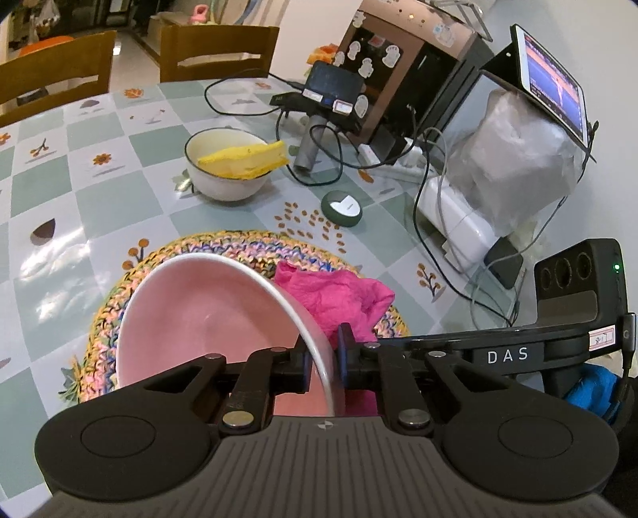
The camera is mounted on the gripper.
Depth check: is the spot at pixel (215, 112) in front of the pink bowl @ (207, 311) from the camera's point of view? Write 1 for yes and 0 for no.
0
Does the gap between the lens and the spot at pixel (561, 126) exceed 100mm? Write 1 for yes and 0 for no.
1
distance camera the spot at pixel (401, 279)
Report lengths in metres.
0.400m.
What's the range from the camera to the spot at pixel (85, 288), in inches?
8.6in.
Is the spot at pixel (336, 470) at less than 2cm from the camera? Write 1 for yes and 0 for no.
0
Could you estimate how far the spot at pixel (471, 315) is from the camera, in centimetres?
41.4cm.
